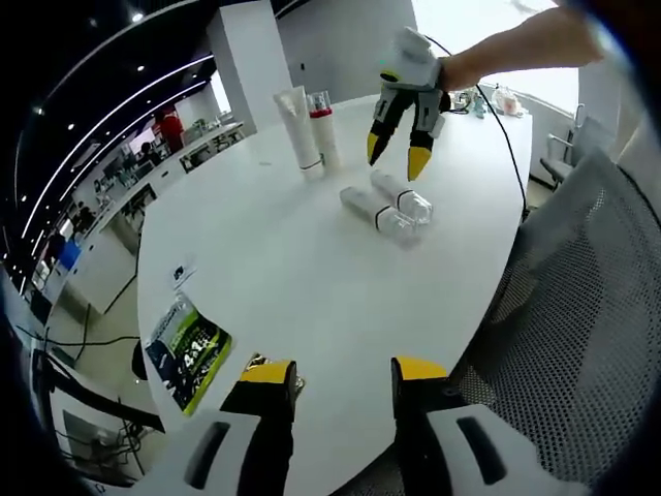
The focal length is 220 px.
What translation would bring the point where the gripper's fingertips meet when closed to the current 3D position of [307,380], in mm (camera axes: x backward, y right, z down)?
(-44, -27, 53)

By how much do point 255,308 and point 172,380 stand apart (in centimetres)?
14.9

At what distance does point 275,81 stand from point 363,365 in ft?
9.906

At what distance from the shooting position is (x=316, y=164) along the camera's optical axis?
0.374 meters

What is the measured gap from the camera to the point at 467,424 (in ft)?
0.158

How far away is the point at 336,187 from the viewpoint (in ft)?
1.189

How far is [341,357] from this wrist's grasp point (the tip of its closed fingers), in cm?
6.3

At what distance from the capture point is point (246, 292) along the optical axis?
0.245m

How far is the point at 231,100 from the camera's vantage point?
1.998 m

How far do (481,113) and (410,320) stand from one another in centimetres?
103.3

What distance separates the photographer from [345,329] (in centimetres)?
19.6

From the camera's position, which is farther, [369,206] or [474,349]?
[369,206]

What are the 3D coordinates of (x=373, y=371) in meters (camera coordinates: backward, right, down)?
(-0.165, 0.027, 0.092)

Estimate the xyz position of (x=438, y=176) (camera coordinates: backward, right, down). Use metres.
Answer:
(-0.339, 0.173, -0.151)

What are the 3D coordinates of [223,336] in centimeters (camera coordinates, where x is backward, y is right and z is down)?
(-20.5, -12.9, 8.2)

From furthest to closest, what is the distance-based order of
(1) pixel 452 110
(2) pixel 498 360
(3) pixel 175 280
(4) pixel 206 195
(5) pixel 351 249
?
(1) pixel 452 110 → (4) pixel 206 195 → (3) pixel 175 280 → (5) pixel 351 249 → (2) pixel 498 360

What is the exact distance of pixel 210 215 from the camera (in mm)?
406

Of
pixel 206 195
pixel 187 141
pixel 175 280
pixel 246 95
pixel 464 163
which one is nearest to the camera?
pixel 175 280

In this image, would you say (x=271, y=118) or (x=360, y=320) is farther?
(x=271, y=118)

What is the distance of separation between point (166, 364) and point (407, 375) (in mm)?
282

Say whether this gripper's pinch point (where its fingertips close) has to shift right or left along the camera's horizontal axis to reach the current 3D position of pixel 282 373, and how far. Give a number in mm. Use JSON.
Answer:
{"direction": "left", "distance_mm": 25}

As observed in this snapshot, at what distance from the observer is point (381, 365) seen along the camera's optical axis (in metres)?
0.167

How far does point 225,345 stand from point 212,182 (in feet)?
1.844

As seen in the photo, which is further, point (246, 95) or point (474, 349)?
point (246, 95)

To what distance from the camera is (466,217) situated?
0.260m

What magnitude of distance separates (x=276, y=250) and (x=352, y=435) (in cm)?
23.6

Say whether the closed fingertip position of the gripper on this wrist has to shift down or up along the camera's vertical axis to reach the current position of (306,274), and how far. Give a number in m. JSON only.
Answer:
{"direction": "up", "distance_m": 0.036}
